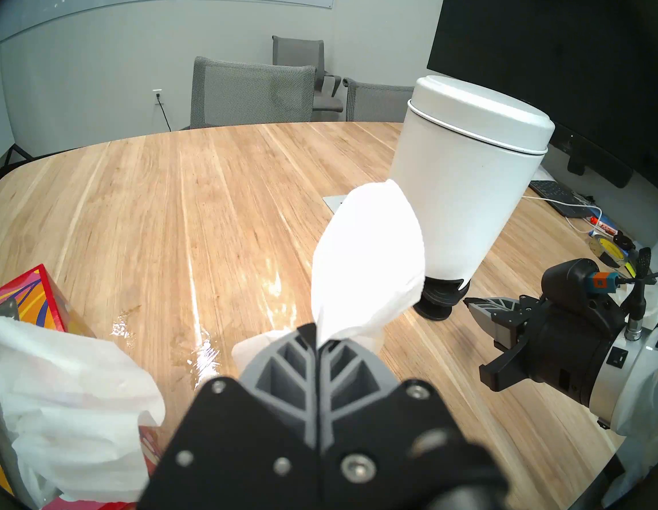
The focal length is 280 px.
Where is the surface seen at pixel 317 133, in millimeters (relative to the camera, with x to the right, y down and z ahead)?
(-35, -394, 888)

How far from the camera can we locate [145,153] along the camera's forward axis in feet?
2.10

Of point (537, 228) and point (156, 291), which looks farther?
point (537, 228)

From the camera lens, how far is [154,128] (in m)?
2.18

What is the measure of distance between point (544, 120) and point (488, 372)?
0.823 ft

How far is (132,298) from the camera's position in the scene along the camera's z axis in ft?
1.08

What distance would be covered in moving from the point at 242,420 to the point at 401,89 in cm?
138.2

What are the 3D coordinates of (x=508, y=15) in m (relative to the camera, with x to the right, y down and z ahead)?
(0.690, -0.911, 0.847)

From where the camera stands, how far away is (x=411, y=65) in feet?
8.95

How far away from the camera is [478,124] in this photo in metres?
0.25

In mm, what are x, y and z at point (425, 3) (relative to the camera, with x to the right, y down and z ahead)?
(960, -2460, 2320)

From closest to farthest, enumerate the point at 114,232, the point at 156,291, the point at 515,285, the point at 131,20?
1. the point at 156,291
2. the point at 114,232
3. the point at 515,285
4. the point at 131,20

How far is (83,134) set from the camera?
6.314ft

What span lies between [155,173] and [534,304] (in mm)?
702

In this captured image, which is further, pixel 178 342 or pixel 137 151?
pixel 137 151

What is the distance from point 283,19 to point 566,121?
2.27 meters

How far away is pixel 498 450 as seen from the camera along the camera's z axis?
25.8 centimetres

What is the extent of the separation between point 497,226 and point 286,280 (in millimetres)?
284

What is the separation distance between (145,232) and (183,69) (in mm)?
2309

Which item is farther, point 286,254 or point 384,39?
point 384,39

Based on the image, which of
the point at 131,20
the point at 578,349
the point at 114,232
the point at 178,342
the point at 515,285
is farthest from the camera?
the point at 131,20

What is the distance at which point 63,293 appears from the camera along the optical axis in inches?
12.35

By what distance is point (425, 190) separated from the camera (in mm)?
314
